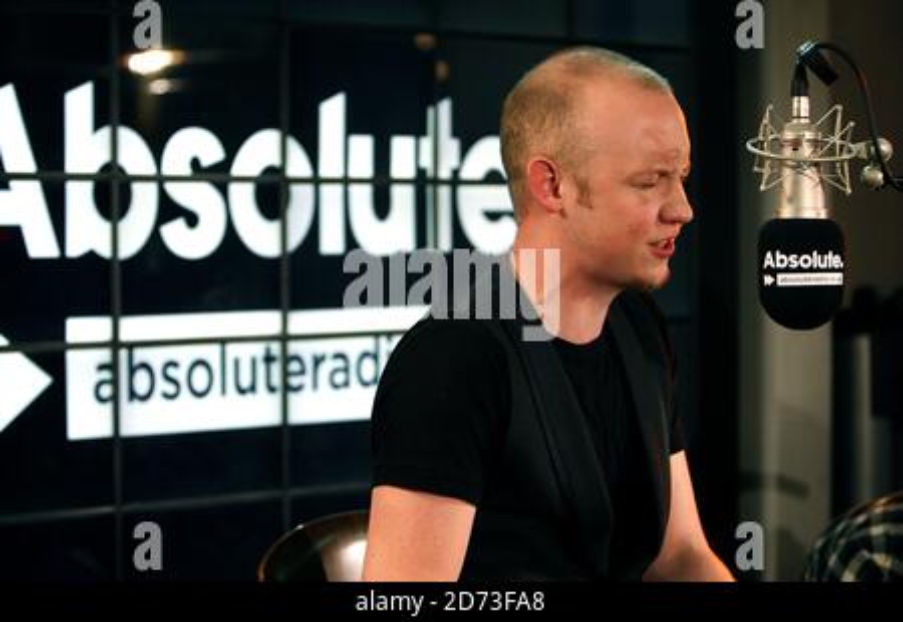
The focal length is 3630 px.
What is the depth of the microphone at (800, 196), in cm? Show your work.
Opposite edges: (802, 63), (789, 329)
Physical span across the line of sight ≈ 24.5 cm
Span in pixels = √((802 - 789)² + (329 - 63)²) = 266 px
Depth = focal length · physical span / span in pixels = 3630 · 24.5 / 266 = 334.3 cm
